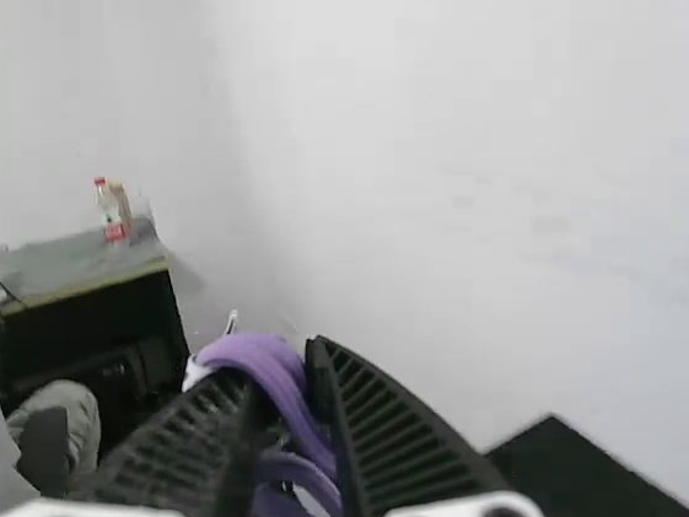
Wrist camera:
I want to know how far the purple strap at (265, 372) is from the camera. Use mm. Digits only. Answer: 113
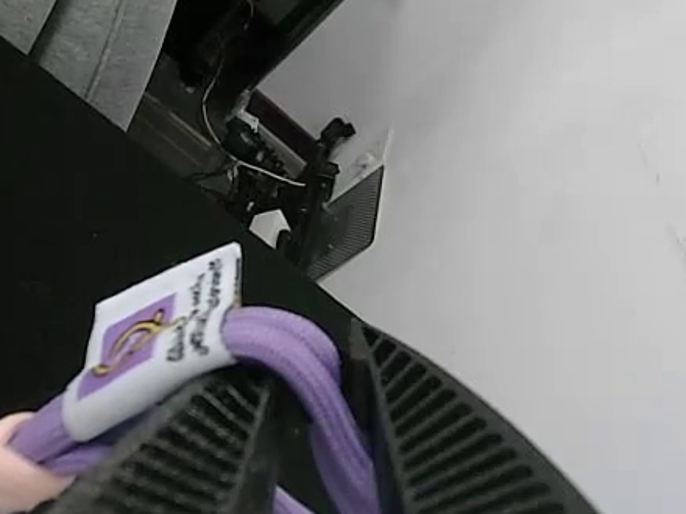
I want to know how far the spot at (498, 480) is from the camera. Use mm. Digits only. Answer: 88
